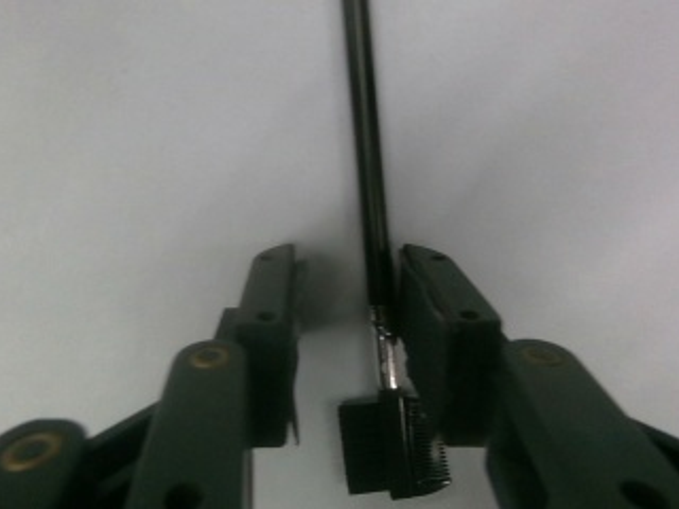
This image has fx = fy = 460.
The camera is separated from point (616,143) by eleven centimetres.
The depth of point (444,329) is seven centimetres.
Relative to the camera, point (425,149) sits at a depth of ten centimetres.
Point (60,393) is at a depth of eleven centimetres.
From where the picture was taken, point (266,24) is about ten centimetres away.
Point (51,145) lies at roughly ten centimetres from the camera.
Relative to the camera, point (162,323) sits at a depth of eleven centimetres.
